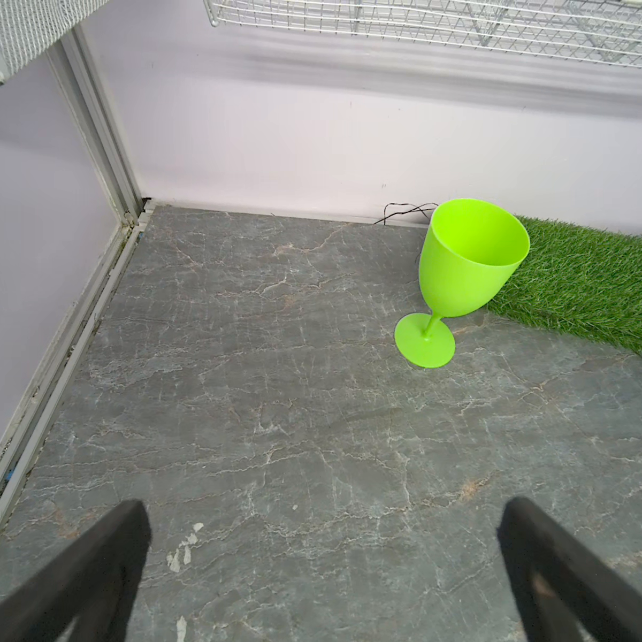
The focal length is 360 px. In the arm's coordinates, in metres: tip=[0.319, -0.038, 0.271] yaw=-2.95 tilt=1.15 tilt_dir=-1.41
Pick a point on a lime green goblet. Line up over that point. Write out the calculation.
Lime green goblet: pixel (478, 239)
Spot straight below the gripper: (291, 594)
Offset right in the image ≈ 0.168 m
Offset up in the image ≈ 0.258 m
Image right, in the arm's axes = (cos(yaw), sin(yaw)) = (cos(-2.95), sin(-2.95)) = (-0.982, -0.190)
Image up, in the arm's axes = (-sin(yaw), cos(yaw)) = (0.190, -0.982)
Move = offset right * image right + offset up * image up = 0.168 * (-0.982, -0.190) + 0.258 * (0.190, -0.982) = (-0.116, -0.285) m
New position = tip + move = (0.319, -0.038) + (-0.116, -0.285) = (0.203, -0.323) m
Distance to move = sqrt((-0.116)^2 + (-0.285)^2) = 0.308 m
Lined up to begin with (within 0.02 m)? 0.308 >= 0.02, so no
